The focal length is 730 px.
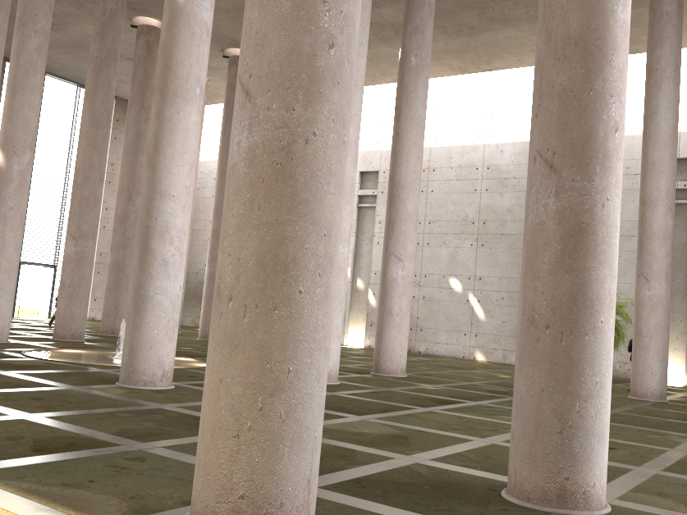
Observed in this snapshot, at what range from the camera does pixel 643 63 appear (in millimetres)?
24641

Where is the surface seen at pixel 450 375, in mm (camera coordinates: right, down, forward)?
(2753, 3054, 18758)

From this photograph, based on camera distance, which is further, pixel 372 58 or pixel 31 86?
pixel 372 58

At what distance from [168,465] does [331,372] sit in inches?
316

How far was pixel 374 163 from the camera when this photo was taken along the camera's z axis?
30.4 metres

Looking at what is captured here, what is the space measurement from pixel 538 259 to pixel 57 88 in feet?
101

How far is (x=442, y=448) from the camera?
8084 millimetres

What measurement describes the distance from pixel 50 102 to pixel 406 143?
20.6 metres

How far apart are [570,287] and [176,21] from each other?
8.31m

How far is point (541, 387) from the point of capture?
586 centimetres

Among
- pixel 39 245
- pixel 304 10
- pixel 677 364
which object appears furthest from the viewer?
pixel 39 245

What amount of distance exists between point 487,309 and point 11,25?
1997 centimetres

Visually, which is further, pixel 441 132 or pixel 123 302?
pixel 441 132

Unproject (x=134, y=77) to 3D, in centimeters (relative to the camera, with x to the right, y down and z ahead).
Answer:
(-690, -595, 2412)

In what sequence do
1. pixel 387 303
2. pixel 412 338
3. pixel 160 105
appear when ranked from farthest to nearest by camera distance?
1. pixel 412 338
2. pixel 387 303
3. pixel 160 105

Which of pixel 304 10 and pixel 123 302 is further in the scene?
pixel 123 302

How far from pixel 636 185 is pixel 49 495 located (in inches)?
900

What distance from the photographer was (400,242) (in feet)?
57.0

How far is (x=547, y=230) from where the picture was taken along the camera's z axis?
19.6 ft

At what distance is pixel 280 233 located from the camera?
4.53m

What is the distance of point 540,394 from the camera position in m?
5.85

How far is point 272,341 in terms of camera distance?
14.7ft

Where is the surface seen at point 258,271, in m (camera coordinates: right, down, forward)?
(-0.53, 0.09, 4.52)
